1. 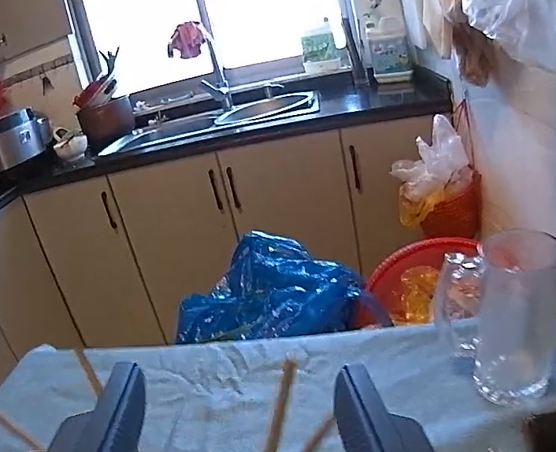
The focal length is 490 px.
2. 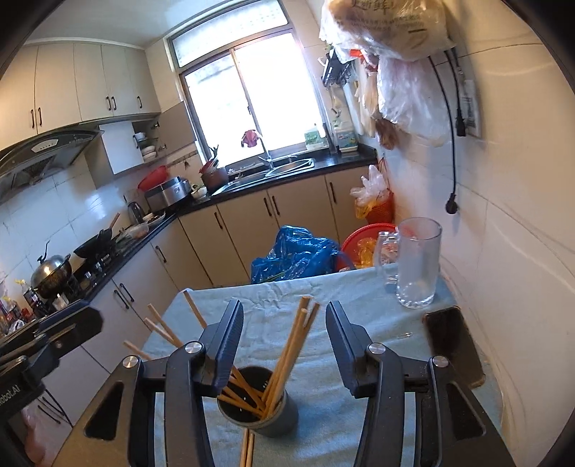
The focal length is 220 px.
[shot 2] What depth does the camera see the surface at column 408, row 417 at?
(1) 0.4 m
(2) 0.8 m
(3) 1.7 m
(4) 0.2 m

4

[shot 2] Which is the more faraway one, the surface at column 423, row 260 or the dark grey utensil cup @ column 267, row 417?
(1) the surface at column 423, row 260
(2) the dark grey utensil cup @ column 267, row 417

1

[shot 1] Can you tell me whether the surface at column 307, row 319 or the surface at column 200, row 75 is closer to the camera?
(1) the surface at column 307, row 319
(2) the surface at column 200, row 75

1

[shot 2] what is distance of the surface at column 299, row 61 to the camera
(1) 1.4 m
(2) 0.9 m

1

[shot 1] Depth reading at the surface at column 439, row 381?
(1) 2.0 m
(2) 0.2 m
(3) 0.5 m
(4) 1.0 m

3

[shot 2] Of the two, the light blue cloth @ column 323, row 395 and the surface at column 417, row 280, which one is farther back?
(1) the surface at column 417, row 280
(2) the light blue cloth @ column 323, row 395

1

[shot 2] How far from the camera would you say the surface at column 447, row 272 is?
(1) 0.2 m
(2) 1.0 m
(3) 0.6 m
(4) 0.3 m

3

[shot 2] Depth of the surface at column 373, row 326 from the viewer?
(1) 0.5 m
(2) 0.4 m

2

